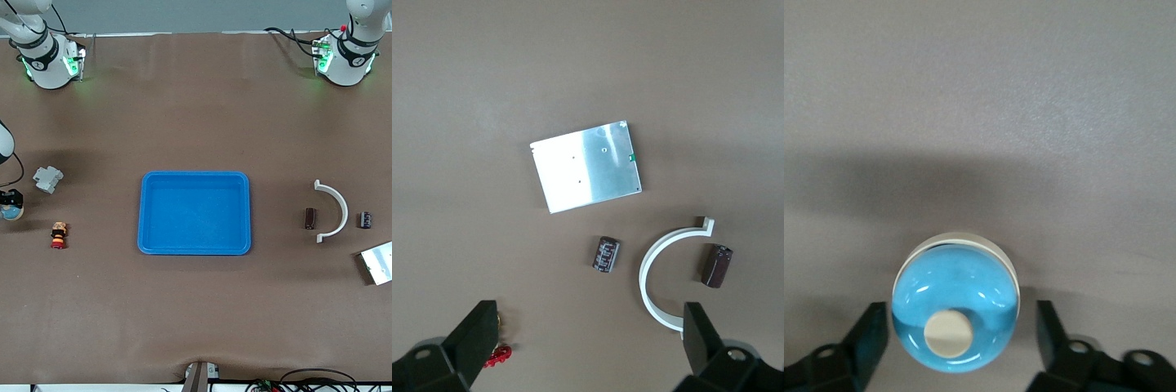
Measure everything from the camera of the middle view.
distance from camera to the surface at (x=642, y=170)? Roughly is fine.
approx. 46 cm
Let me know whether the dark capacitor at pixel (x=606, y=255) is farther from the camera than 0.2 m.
yep
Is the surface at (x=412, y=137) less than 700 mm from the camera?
yep
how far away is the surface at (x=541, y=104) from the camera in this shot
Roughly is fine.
approx. 45 cm
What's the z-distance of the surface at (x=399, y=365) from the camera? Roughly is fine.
approx. 11 cm
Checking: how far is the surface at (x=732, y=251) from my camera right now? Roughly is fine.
approx. 45 cm
